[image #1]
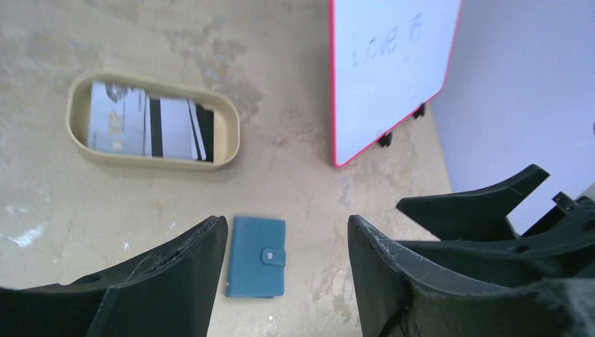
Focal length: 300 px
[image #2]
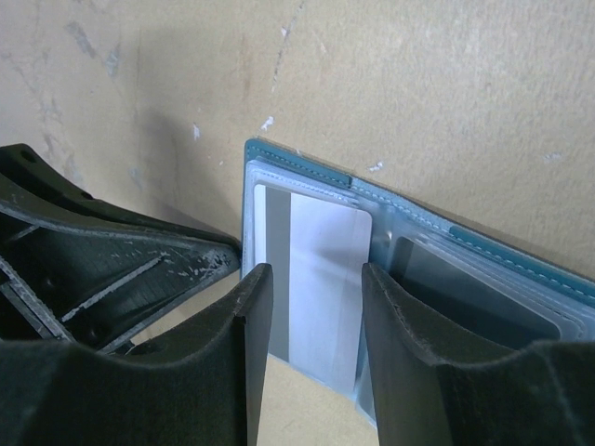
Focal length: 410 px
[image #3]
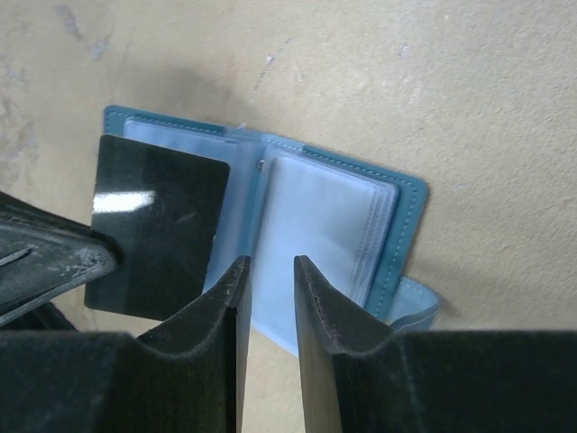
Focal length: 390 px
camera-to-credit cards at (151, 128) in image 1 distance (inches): 14.6
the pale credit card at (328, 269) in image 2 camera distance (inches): 6.5
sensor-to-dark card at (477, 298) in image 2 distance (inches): 4.9
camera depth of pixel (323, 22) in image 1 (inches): 24.9
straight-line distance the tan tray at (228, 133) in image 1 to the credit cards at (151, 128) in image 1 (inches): 4.1
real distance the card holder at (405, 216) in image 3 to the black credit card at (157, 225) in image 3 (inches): 4.2
